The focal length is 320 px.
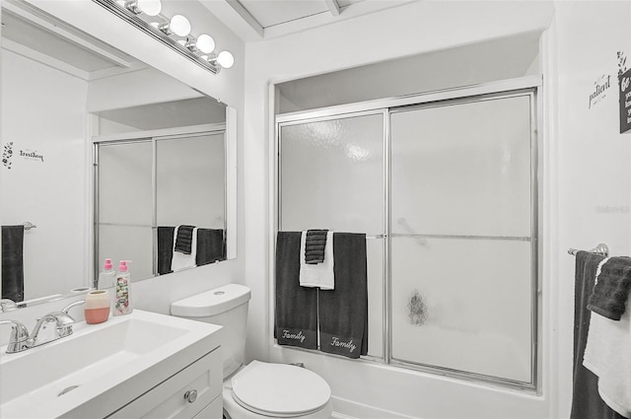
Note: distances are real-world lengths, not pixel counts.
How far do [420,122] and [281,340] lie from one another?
61.4 inches

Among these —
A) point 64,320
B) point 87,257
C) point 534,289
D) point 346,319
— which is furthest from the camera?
point 346,319

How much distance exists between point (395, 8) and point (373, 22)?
0.44 feet

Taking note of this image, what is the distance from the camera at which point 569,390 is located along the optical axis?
4.34 feet

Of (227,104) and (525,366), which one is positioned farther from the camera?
(227,104)

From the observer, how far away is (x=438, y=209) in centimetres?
171

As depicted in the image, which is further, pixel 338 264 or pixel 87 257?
pixel 338 264

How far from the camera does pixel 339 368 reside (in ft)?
6.20

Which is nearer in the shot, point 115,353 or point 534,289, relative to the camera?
point 115,353

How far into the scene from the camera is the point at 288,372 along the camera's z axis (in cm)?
159

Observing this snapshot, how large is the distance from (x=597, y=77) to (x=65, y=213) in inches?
72.6

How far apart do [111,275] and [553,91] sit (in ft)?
6.78

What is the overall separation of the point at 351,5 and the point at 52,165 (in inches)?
65.8

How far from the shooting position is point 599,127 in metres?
0.98

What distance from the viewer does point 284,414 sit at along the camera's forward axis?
127 cm

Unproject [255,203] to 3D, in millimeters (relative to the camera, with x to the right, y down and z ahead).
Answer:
(-395, -39, 2086)

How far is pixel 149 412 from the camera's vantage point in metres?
0.88

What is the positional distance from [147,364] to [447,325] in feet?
4.72

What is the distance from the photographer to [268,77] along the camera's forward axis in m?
2.05

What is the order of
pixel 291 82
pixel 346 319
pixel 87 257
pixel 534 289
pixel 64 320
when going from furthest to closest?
pixel 291 82 → pixel 346 319 → pixel 534 289 → pixel 87 257 → pixel 64 320

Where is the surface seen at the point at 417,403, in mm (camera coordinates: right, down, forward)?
(549, 1045, 1697)

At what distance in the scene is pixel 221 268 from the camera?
1902mm

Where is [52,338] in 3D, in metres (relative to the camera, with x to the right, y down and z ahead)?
(-0.82, 0.41, 0.99)
